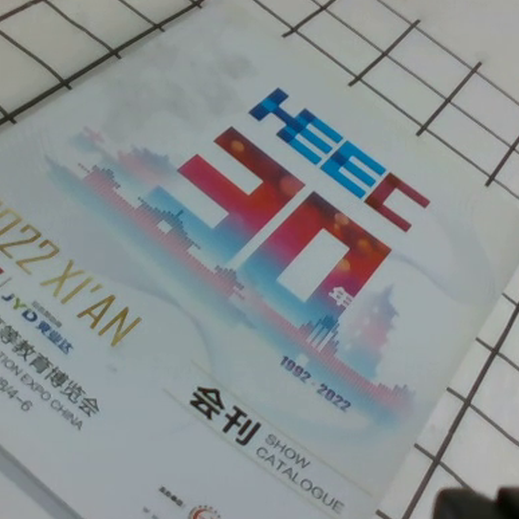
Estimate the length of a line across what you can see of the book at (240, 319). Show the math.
Physical size ~ 21.3 cm
Edge pixels: (15, 126), (403, 459)
Apparent size = sqrt((403 - 15)**2 + (459 - 126)**2) = 511 px
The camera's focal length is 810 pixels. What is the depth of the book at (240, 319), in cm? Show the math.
Depth = focal length * physical size / apparent size = 810 * 21.3 / 511 = 33.8 cm
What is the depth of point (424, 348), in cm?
35.9
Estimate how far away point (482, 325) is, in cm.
38.0
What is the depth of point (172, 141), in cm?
37.8
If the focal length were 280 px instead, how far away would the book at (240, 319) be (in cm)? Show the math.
Depth = focal length * physical size / apparent size = 280 * 21.3 / 511 = 11.7 cm
